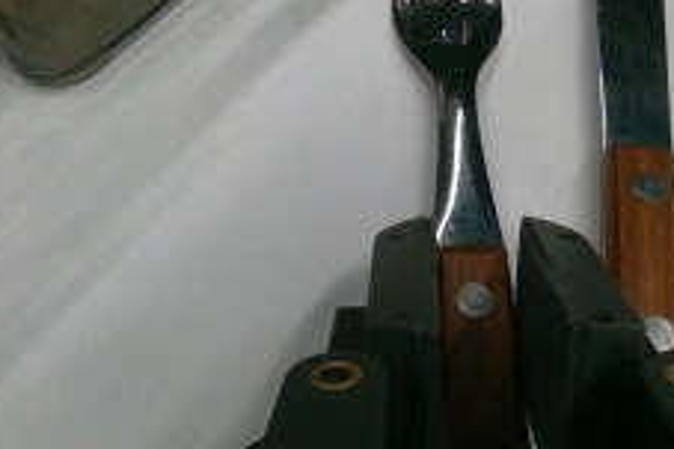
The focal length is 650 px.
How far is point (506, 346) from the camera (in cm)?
8.9
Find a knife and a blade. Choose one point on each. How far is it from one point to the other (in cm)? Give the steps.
Knife: pixel (642, 227), depth ≈ 11.0 cm
Blade: pixel (633, 120), depth ≈ 12.5 cm
Gap in the image plane ≈ 2.1 cm
Depth gap = 12.5 - 11.0 = 1.5 cm
Total distance = sqrt(gap in the image plane^2 + depth gap^2) = sqrt(2.1^2 + 1.5^2) = 2.6 cm
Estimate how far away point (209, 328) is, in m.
0.11
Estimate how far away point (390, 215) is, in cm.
12.2
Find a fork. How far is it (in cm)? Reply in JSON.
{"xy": [446, 1], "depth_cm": 14.1}
